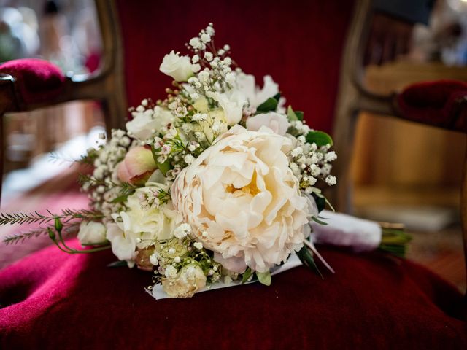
(1) What's the camera depth reading for the fern-like foliage at pixel (24, 235)?
Solution: Somewhere near 0.702 m.
(2) What's the camera depth reading for the green leaf at pixel (309, 259)?
Solution: Somewhere near 0.698 m.
(3) What's the camera depth reading for the pink rose bud at pixel (136, 165)?
Solution: Somewhere near 0.699 m.
(4) What's the camera depth reading for point (238, 297)?
Solution: Somewhere near 0.642 m.
(5) What's the camera depth reading for point (276, 289)?
Solution: Somewhere near 0.660 m.
